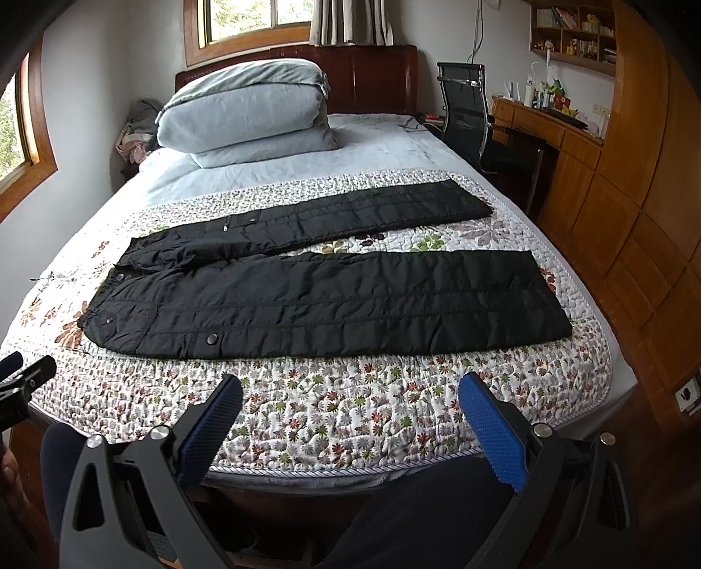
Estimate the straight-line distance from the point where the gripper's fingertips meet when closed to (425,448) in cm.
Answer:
22.1

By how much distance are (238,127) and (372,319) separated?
0.95m

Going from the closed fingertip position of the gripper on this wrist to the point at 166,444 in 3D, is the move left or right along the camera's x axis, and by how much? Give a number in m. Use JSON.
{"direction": "left", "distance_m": 0.059}

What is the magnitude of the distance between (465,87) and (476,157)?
405 mm

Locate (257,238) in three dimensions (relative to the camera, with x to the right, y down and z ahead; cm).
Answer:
(-19.5, -12.5, 53.7)

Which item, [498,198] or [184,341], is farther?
[498,198]

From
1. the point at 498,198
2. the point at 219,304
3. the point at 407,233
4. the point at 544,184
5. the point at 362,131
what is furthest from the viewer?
the point at 544,184

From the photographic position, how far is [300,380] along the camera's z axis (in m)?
0.34

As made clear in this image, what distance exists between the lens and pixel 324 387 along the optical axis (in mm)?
329

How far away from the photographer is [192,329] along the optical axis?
0.38 m

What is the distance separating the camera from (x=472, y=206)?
602 millimetres

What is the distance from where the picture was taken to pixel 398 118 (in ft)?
4.87

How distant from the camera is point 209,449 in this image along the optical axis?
7.6 cm

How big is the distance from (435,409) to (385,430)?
0.07 metres

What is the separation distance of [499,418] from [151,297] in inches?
21.85

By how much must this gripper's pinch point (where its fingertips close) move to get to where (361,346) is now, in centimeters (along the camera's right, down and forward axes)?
(1.4, 2.8, 22.4)

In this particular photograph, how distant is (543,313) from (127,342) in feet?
2.31

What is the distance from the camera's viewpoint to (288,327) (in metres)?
0.38

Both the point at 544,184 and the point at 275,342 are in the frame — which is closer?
the point at 275,342

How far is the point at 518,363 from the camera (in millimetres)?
327

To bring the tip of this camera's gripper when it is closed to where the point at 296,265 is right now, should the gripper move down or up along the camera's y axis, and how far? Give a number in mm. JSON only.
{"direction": "up", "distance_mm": 94}

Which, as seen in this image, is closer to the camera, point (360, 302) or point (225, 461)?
point (225, 461)

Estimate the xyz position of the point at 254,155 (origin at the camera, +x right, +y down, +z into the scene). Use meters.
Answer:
(-0.394, -0.587, 0.948)

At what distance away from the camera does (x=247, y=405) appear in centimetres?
31.2

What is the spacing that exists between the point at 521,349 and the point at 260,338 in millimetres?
385

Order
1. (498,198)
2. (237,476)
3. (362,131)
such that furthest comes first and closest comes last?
(362,131)
(498,198)
(237,476)

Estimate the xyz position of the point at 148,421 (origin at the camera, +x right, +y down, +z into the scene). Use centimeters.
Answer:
(-29.6, 18.2, 28.2)
